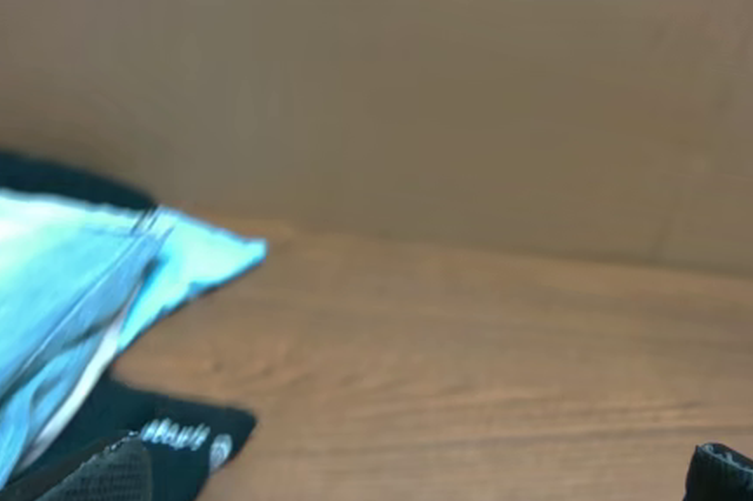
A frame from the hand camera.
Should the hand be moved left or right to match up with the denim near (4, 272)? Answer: That's left.
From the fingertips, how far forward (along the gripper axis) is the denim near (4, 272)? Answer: Approx. 0.241 metres.
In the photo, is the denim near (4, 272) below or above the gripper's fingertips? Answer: The denim near (4, 272) appears above the gripper's fingertips in the photo.
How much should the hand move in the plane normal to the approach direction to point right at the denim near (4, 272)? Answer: It's 0.261 metres left and 0.087 metres down.
